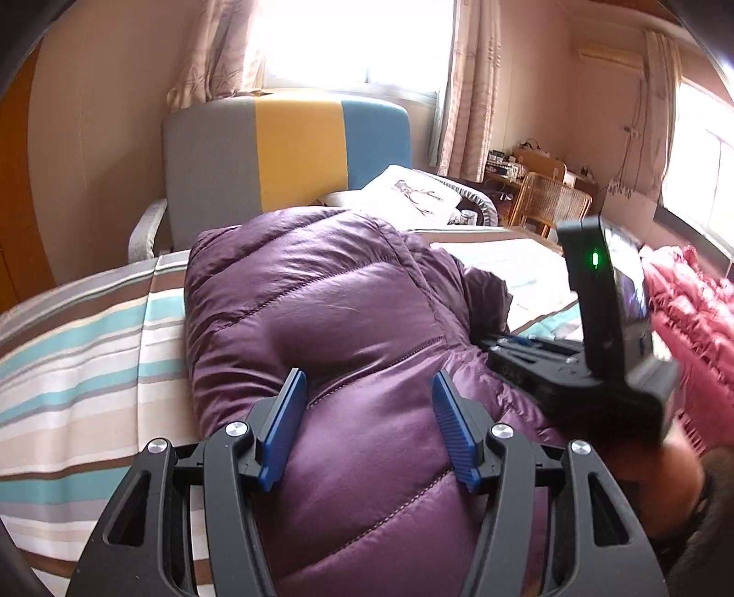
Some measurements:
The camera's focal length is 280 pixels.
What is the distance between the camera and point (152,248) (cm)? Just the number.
51.1
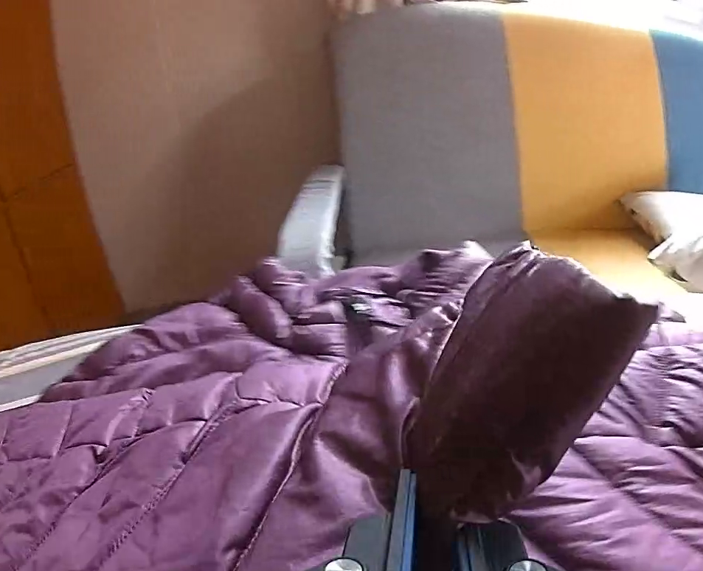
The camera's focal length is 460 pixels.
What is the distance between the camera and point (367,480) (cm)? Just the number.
14.2
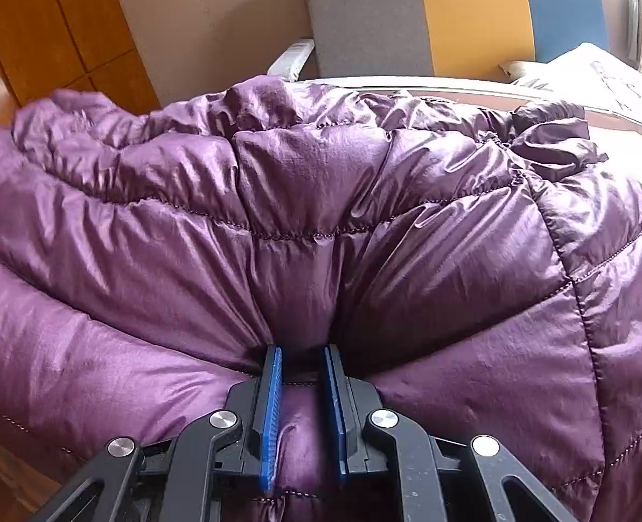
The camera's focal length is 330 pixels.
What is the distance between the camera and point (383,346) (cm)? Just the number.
10.5
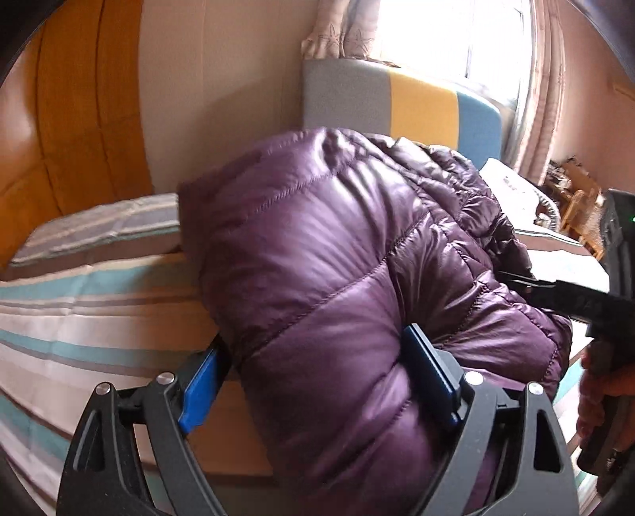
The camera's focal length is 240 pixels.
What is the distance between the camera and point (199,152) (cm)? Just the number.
110.7
